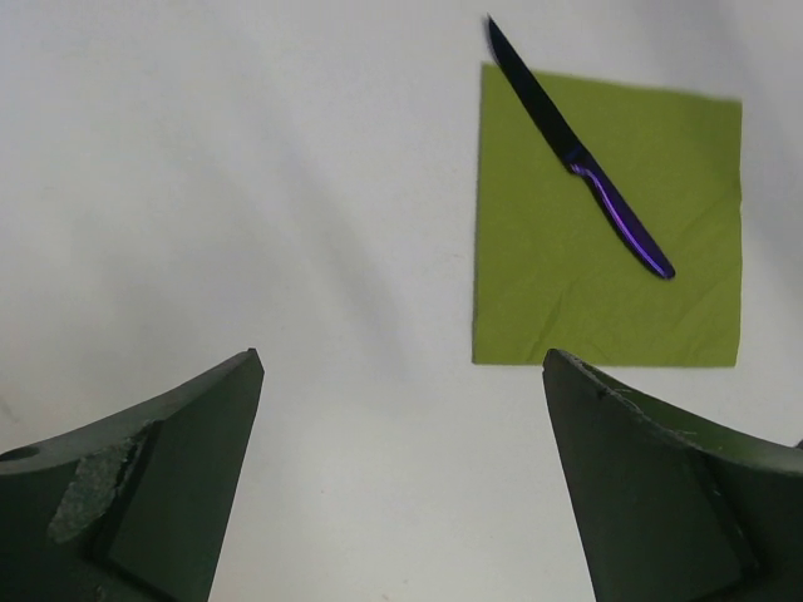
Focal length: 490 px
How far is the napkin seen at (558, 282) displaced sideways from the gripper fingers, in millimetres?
Best guess: 104 mm to the right.
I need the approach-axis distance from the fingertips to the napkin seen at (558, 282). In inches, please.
The napkin seen at (558, 282) is 5.3 in ahead.
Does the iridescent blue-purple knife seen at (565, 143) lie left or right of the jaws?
Right, judging by the image.
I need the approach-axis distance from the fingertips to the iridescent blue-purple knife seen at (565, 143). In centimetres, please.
About 20.9 cm, forward only.
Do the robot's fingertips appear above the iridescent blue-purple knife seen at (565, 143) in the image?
No.
